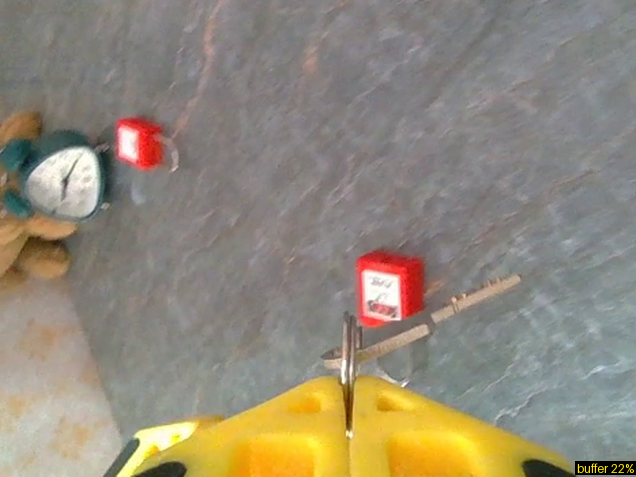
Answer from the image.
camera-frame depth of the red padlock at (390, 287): 0.323 meters.
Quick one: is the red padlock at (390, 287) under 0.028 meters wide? No
